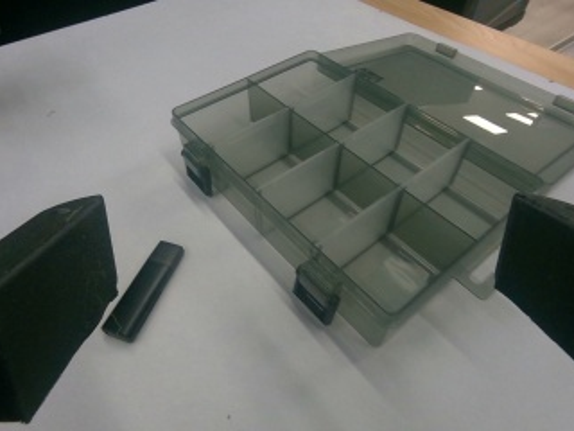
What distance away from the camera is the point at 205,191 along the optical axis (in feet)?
0.84

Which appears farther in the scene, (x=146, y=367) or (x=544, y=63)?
(x=544, y=63)

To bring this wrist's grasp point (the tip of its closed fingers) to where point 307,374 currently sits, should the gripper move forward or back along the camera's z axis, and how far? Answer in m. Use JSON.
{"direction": "forward", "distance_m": 0.080}

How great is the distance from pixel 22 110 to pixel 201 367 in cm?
28.7

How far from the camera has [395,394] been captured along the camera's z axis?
0.19 metres

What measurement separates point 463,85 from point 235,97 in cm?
20.2

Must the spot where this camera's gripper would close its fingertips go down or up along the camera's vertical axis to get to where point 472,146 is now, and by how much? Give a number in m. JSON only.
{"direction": "up", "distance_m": 0.049}

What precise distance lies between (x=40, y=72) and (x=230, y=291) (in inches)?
12.41

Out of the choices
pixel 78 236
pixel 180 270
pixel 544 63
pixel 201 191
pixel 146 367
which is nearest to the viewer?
pixel 78 236

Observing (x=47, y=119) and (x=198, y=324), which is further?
(x=47, y=119)

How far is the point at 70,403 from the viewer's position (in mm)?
183

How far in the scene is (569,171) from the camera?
0.28 metres

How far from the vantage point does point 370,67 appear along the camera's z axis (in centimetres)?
36.7

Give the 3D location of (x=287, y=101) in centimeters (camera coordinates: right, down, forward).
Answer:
(0.1, -9.2, 31.4)

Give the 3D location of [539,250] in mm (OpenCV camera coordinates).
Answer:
(51, 7, 80)

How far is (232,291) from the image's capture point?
0.22 metres

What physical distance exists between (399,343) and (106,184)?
21.9cm

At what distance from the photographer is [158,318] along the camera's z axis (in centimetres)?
21.0

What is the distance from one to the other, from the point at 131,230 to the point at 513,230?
0.22m

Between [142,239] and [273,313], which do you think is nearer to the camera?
[273,313]

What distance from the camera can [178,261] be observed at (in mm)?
230

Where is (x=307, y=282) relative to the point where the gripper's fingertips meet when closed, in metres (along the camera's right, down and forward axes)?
(0.004, 0.027, 0.083)

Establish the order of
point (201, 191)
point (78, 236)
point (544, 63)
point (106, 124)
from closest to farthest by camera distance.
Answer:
point (78, 236) < point (201, 191) < point (106, 124) < point (544, 63)

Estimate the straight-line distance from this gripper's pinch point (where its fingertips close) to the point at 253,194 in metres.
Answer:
0.11

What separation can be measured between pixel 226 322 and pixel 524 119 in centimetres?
27.9

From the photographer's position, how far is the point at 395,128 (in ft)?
0.89

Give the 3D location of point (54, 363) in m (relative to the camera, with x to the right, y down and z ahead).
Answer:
(-0.041, 0.026, 0.067)
